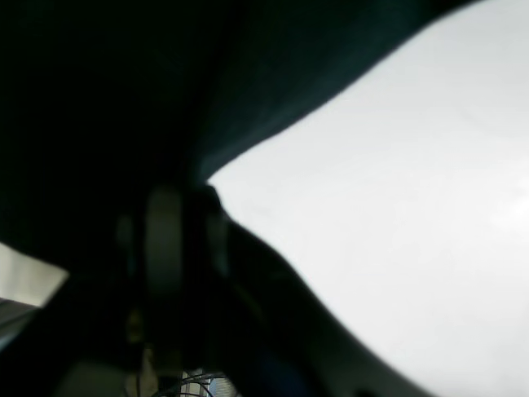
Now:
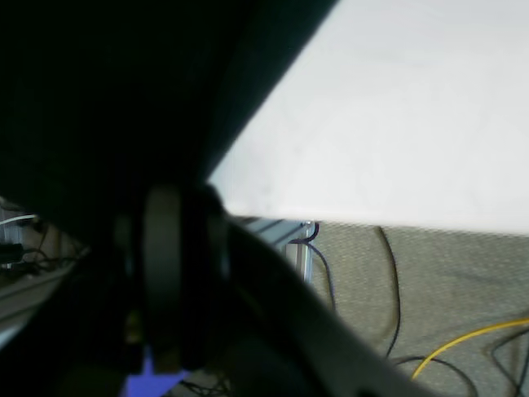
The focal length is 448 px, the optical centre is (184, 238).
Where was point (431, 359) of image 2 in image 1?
hidden
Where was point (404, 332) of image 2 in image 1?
hidden
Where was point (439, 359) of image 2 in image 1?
hidden
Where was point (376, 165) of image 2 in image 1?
hidden
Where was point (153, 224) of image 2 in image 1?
on the gripper
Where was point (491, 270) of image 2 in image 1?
hidden
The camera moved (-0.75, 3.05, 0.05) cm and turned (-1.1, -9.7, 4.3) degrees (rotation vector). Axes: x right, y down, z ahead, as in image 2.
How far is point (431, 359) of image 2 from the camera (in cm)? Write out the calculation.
Match in image 1: hidden, so can't triangulate
Estimated depth ≈ 83.6 cm
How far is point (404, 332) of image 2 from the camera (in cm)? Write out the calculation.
Match in image 1: hidden, so can't triangulate
Estimated depth ≈ 84.9 cm
